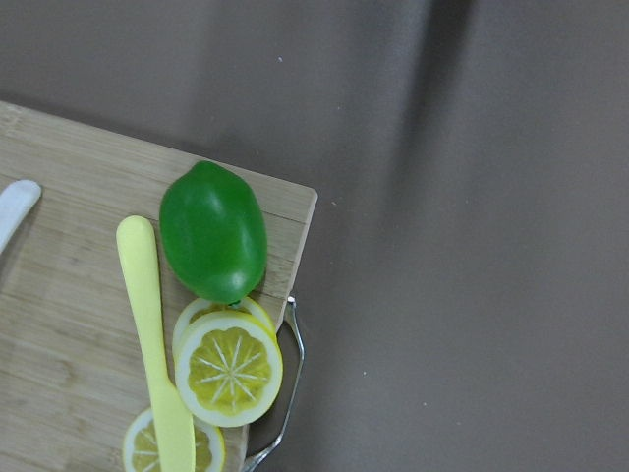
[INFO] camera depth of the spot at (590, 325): 26.1 cm
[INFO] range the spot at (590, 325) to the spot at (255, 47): 25.5 cm
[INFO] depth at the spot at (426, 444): 26.8 cm
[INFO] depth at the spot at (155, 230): 26.0 cm
